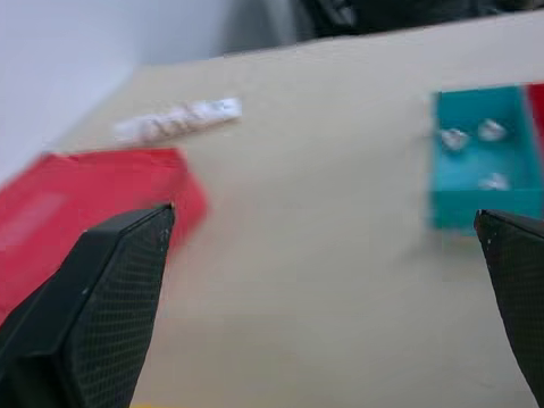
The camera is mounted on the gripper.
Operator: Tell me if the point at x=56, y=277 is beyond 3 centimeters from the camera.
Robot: Yes.
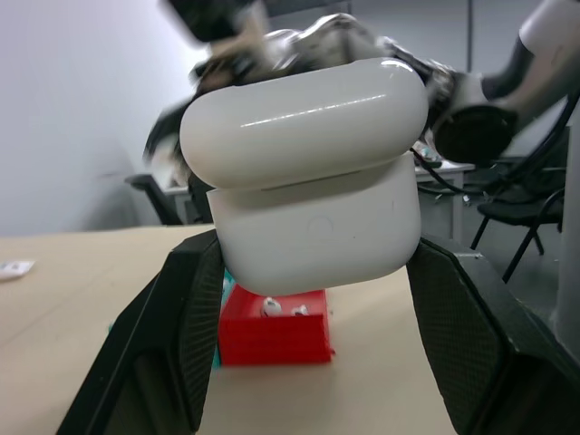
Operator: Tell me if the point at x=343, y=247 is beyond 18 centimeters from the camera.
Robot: No.
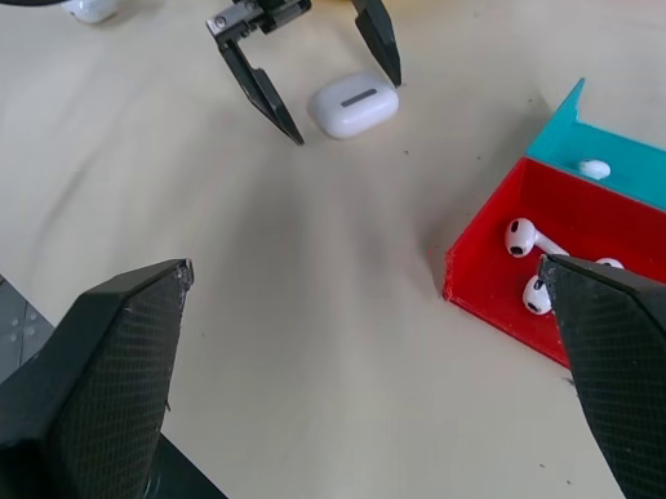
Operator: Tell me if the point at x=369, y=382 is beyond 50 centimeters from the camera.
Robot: No.
